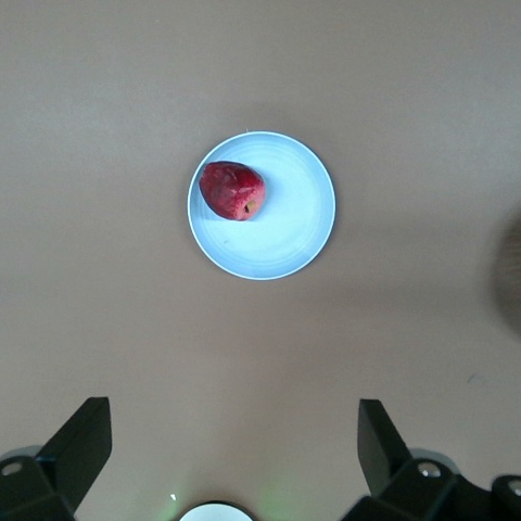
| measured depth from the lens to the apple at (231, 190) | 20.1 inches. |
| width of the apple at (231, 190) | 3.2 inches. |
